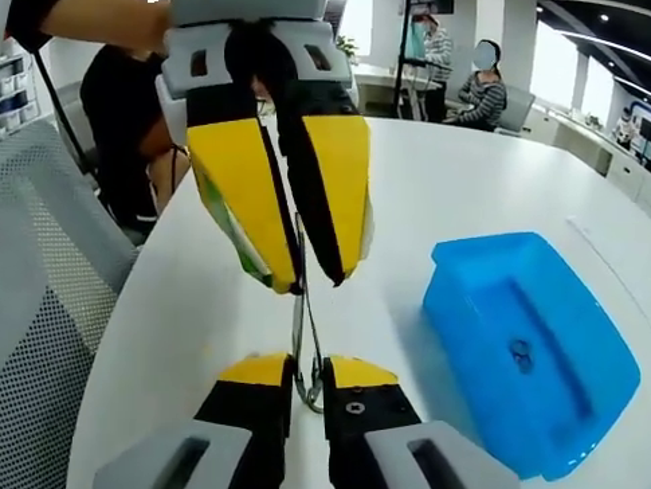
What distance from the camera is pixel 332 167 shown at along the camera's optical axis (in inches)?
2.92

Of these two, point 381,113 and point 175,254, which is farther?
point 381,113

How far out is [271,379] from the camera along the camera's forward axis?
0.290 ft

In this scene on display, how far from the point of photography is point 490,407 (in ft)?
0.392

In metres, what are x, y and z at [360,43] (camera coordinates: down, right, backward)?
(-2.927, 0.557, -3.389)

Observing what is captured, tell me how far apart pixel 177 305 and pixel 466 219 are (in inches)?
12.07

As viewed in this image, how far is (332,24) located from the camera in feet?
1.938

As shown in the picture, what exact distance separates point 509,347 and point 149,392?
0.801 feet

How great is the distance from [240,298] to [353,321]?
0.272 feet

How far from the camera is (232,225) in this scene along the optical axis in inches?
2.56

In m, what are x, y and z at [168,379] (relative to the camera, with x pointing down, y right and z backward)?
(0.085, -0.095, -0.141)

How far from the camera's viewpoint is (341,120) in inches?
3.19

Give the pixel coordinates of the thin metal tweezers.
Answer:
(305,329)

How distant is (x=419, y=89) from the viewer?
1856mm

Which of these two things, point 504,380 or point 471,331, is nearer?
point 504,380

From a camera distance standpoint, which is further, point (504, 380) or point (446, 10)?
point (446, 10)

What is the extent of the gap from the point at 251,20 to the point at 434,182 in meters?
0.332

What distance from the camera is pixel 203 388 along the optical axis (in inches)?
5.57
